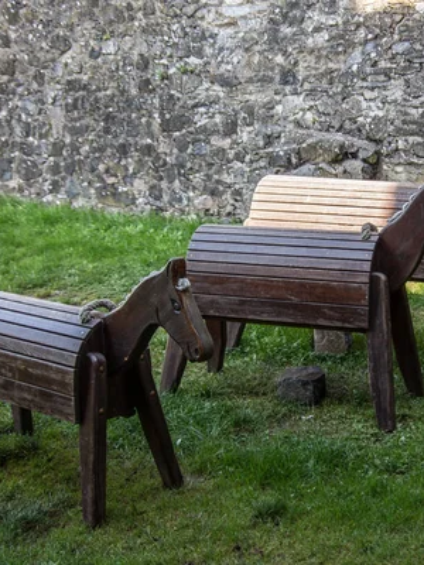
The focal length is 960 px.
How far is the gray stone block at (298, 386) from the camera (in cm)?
557.8
